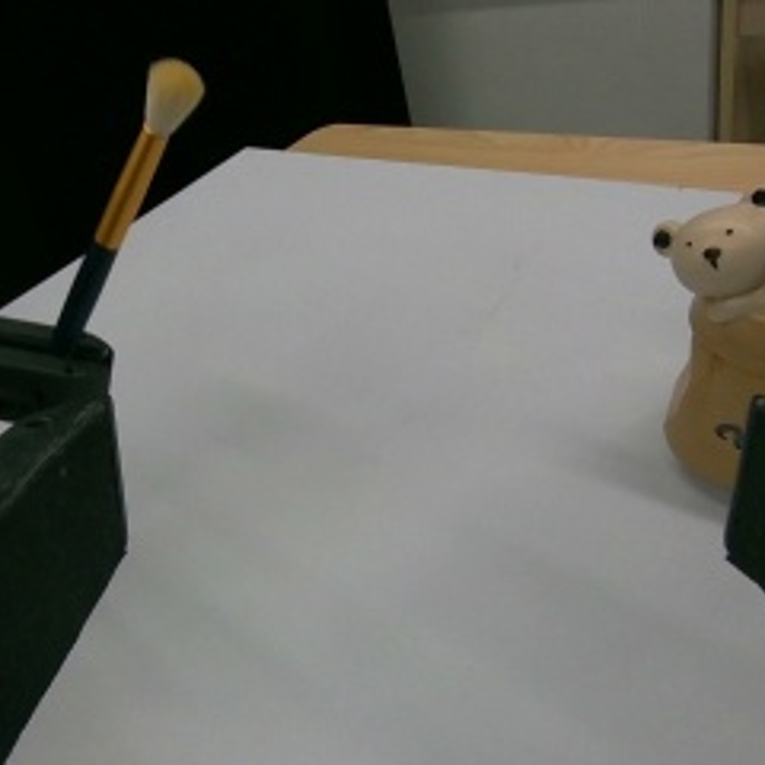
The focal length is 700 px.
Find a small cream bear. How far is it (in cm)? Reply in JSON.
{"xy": [721, 247], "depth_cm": 18.0}
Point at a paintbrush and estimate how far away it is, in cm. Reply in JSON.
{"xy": [173, 78], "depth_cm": 16.4}
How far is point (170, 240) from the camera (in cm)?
53.9
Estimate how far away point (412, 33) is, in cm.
169.7
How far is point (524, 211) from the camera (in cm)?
41.9
